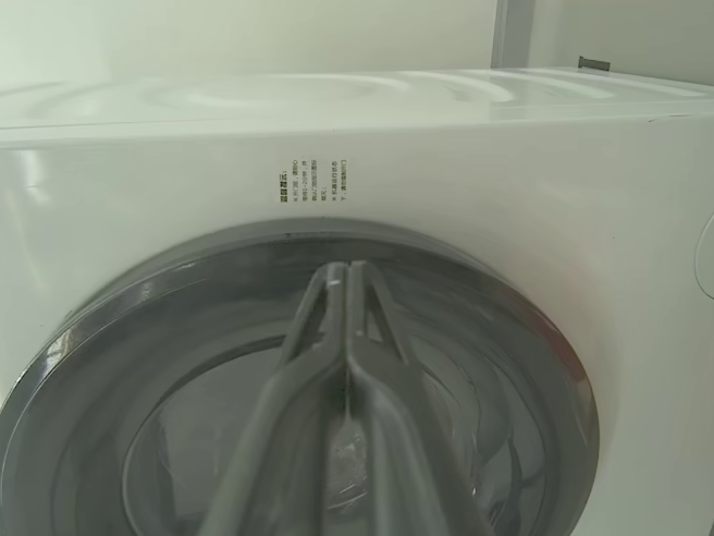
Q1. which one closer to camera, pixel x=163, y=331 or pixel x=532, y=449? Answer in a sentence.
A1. Between pixel x=163, y=331 and pixel x=532, y=449, the one closer to the camera is pixel x=163, y=331.

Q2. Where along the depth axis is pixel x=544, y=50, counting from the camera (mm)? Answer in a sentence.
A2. The camera is separated from pixel x=544, y=50 by 989 mm.

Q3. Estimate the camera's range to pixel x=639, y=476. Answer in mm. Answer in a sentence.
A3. Seen from the camera, pixel x=639, y=476 lies at a depth of 539 mm.

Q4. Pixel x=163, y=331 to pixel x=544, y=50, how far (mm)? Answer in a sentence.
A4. The distance of pixel x=163, y=331 from pixel x=544, y=50 is about 891 mm.

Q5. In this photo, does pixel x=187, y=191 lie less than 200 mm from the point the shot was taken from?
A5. nope

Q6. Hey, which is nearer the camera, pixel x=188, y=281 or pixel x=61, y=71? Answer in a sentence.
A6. Of the two, pixel x=188, y=281 and pixel x=61, y=71, the one nearest the camera is pixel x=188, y=281.

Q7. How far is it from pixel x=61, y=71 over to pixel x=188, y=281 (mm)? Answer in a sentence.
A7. distance from pixel x=61, y=71 to pixel x=188, y=281 is roughly 736 mm

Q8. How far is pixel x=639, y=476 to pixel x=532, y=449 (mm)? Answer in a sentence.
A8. A string stretched from pixel x=639, y=476 to pixel x=532, y=449 would measure 160 mm.

